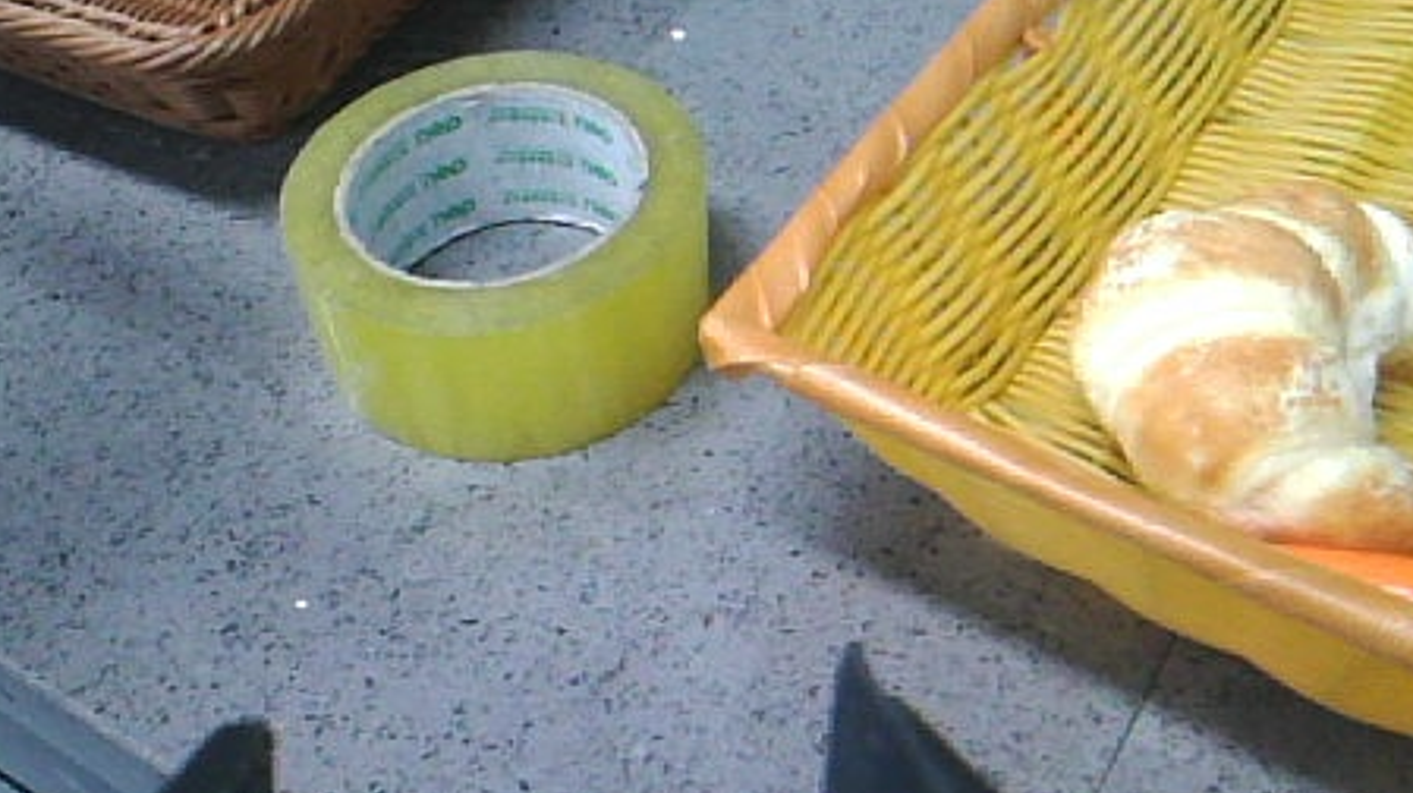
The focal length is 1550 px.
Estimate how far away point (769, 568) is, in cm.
36.5
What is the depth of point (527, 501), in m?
0.388
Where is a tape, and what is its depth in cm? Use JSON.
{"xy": [520, 366], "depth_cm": 37.3}
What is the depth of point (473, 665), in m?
0.358
